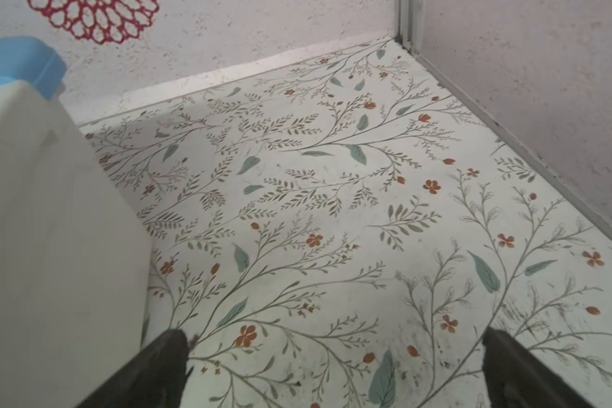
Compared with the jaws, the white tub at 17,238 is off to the left.
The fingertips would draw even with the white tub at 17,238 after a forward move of 6 cm.
